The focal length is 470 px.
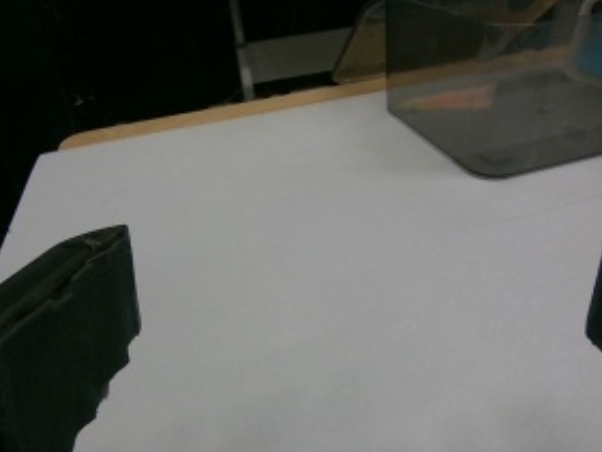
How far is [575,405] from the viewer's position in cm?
17.1

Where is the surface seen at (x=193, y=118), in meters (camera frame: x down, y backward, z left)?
(-0.114, -0.502, 0.114)

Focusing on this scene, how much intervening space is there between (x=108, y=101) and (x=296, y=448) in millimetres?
1802

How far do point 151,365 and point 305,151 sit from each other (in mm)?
218

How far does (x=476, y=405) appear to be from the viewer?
0.576 feet

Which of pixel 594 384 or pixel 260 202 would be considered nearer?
pixel 594 384

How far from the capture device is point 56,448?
6.6cm

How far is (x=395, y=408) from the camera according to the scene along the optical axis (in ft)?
0.587

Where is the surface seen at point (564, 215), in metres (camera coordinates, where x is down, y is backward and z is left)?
(-0.006, -0.270, -0.157)

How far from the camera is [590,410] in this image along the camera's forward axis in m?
0.169

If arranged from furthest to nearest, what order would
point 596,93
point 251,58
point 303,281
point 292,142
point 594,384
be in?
point 251,58
point 292,142
point 596,93
point 303,281
point 594,384

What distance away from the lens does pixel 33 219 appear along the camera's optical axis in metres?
0.328

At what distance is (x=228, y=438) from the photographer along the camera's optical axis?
0.579 ft

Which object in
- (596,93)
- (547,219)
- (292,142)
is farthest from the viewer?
(292,142)

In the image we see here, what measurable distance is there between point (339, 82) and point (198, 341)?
39.0cm

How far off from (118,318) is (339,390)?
0.127 metres

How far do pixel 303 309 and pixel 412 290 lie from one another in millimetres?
55

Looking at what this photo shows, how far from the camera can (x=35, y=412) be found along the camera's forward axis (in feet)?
0.203

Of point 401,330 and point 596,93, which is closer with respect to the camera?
point 401,330

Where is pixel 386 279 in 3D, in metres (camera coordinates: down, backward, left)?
(0.028, -0.240, -0.045)

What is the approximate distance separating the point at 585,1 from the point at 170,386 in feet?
1.637

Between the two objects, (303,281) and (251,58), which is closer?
(303,281)

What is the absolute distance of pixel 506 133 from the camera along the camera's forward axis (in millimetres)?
292
